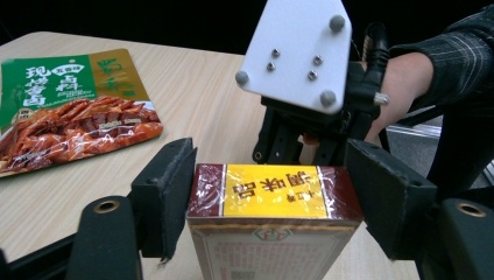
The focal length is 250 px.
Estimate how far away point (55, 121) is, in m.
0.273
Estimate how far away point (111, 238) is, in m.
0.053
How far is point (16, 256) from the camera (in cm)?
18.6
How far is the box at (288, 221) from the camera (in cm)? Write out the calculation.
Actual span ≈ 5.1 cm
Endpoints: (188, 221), (360, 221)
Apparent span = 360 − 188 = 172 px
Distance = focal length × actual span ÷ apparent span = 250 × 5.1 ÷ 172 = 7.4 cm
